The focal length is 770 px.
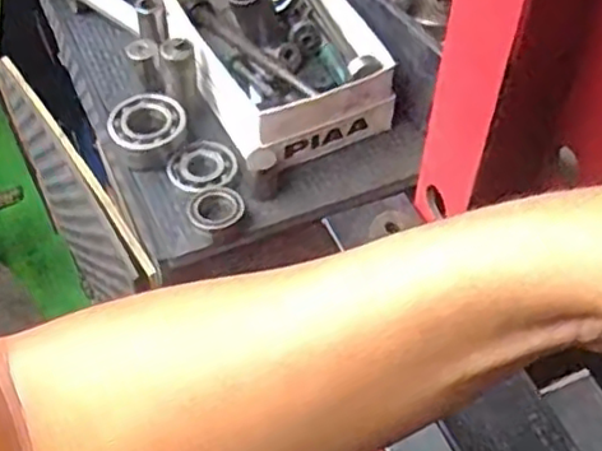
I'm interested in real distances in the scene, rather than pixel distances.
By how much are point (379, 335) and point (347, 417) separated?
0.112 feet

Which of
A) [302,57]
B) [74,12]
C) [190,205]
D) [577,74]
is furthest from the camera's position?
[74,12]

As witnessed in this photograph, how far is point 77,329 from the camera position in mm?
315

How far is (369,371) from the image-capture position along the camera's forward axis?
11.09 inches

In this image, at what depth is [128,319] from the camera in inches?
12.25

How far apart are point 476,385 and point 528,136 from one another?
15.3 cm

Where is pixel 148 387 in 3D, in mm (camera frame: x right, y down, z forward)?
(-59, 61, 293)

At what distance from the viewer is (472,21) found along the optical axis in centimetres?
35.6

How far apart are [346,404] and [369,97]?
1.342ft

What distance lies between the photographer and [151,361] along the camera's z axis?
0.976 ft

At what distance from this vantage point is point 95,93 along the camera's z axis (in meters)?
0.793

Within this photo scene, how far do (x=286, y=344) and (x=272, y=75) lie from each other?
1.483 ft

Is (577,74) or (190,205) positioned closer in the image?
(577,74)

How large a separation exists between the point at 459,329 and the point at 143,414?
119 millimetres

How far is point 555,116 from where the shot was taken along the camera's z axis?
390mm

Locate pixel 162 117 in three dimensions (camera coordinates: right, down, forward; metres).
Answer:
(-0.124, -0.096, 0.671)

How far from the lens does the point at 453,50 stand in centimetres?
37.6

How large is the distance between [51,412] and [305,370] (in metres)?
0.102

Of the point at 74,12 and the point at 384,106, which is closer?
the point at 384,106

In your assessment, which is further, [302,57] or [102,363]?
[302,57]

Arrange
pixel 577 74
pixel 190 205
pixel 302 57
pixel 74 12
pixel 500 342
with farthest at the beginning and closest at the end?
pixel 74 12 → pixel 302 57 → pixel 190 205 → pixel 577 74 → pixel 500 342

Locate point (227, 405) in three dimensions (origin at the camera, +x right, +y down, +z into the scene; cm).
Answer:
(-2.8, 6.5, 28.7)

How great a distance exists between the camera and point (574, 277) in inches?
10.16
